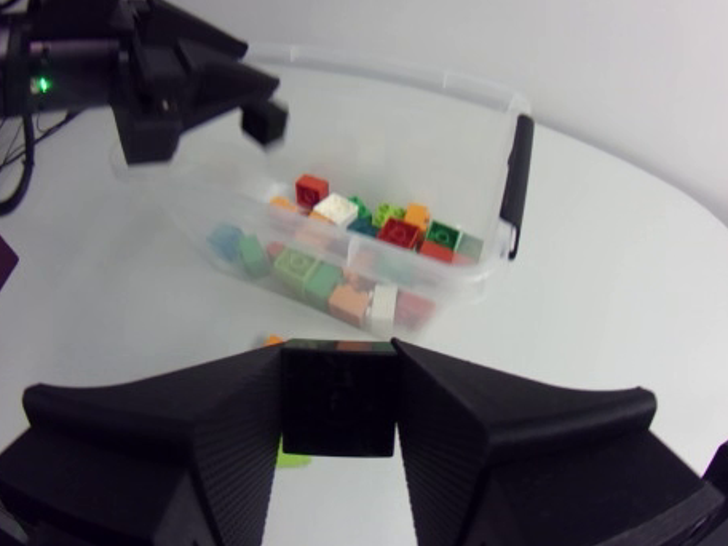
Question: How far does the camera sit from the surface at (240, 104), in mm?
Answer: Roughly 168 millimetres.

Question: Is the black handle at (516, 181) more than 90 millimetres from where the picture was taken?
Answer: yes

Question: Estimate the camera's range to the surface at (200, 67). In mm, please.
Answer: 128 millimetres or so.

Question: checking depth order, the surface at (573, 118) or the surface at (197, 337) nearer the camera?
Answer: It's the surface at (197, 337).

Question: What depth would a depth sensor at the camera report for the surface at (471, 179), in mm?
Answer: 311 millimetres from the camera.

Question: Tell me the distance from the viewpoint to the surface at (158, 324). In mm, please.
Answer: It's 334 millimetres away.

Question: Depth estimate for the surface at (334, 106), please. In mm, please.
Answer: Roughly 310 millimetres.

